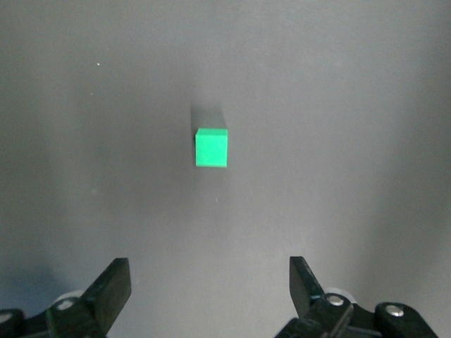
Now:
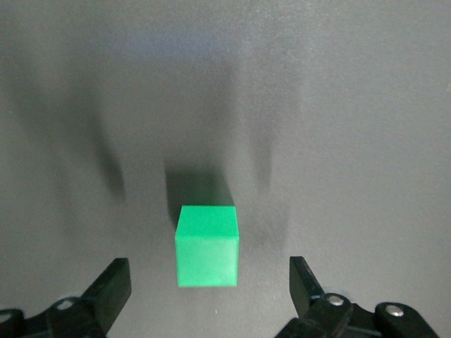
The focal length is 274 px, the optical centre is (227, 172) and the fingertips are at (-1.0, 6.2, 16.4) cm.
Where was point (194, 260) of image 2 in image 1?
[205, 148]
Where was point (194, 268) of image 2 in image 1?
[204, 153]
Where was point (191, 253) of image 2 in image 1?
[203, 144]
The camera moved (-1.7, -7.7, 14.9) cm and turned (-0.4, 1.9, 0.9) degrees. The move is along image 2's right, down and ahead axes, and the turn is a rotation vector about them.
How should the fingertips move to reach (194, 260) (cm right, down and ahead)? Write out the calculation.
Same point in image 1: (205, 148)
Lens distortion: small
With the camera's turn undone = (205, 148) rotated by (0.4, -1.9, -0.9) degrees = (195, 146)
Parallax in y = 146 − 260 = -114 px
Pixels from centre = 146 − 172 = -26 px
Depth = (focal length × move down − pixels from centre × move ahead) / parallax = (274 × (-7.7) − (-26) × 14.9) / (-114) = (-2109.8 − (-387.4)) / (-114) = -1722.4 / (-114) = 15.1 cm
Right of the camera = (x − centre x) × depth / focal length = (194 − 227) × 15.1 / 274 = -1.8 cm
Down from the camera = (y − centre y) × depth / focal length = (260 − 172) × 15.1 / 274 = 4.8 cm
From the fingertips = (right, down, depth) − fingertips = (-1.8, 4.8, 15.1) − (-1.0, 6.2, 16.4) = (-0.8, -1.4, -1.3) cm
Would closing now pinch that exact spot? maybe
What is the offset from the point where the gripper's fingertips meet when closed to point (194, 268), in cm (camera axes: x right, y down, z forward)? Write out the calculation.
Same point in image 1: (204, 153)
Lens distortion: small
With the camera's turn undone = (204, 153) rotated by (0.4, -1.9, -0.9) degrees = (194, 151)
Parallax in y = 151 − 268 = -117 px
Pixels from centre = 151 − 172 = -21 px
Depth = (focal length × move down − pixels from centre × move ahead) / parallax = (274 × (-7.7) − (-21) × 14.9) / (-117) = (-2109.8 − (-312.9)) / (-117) = -1796.9 / (-117) = 15.4 cm
Right of the camera = (x − centre x) × depth / focal length = (194 − 227) × 15.4 / 274 = -1.9 cm
Down from the camera = (y − centre y) × depth / focal length = (268 − 172) × 15.4 / 274 = 5.4 cm
From the fingertips = (right, down, depth) − fingertips = (-1.9, 5.4, 15.4) − (-1.0, 6.2, 16.4) = (-0.9, -0.8, -1.0) cm
Would closing now pinch that exact spot? yes
